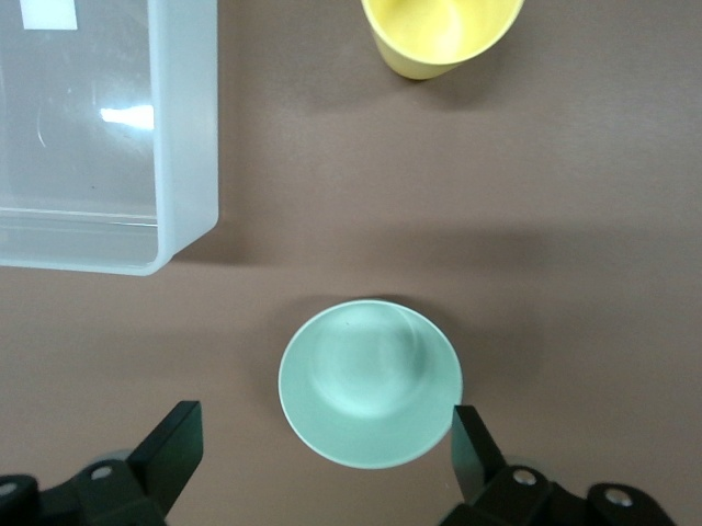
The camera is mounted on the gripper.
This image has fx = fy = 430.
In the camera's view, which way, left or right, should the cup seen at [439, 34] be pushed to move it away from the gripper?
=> Right
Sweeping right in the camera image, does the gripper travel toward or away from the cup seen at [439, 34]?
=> Toward
